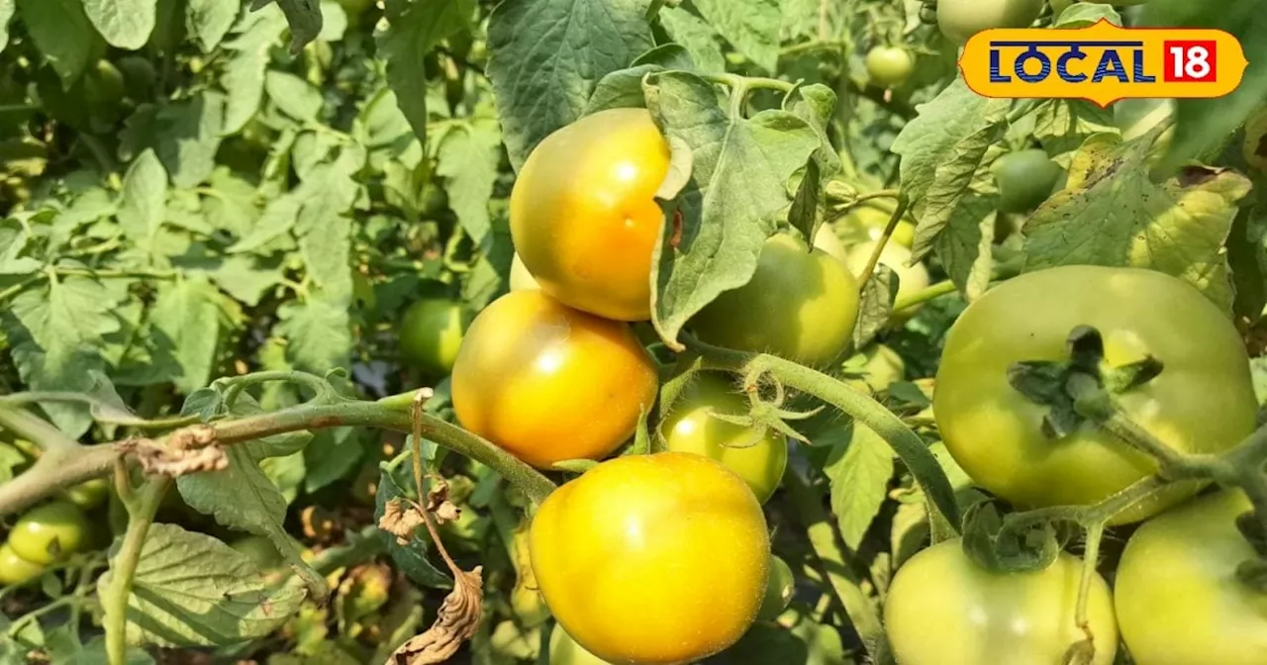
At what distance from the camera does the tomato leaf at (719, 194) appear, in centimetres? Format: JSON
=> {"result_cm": 34.8}
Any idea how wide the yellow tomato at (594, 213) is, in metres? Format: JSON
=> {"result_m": 0.053}
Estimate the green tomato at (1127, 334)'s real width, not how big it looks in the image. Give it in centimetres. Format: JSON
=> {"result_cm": 8.4}
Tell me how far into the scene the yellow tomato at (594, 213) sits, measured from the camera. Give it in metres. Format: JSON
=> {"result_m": 0.360}
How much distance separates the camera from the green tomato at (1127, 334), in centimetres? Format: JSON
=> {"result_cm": 35.4}
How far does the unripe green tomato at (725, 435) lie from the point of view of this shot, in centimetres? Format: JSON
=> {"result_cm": 40.7}
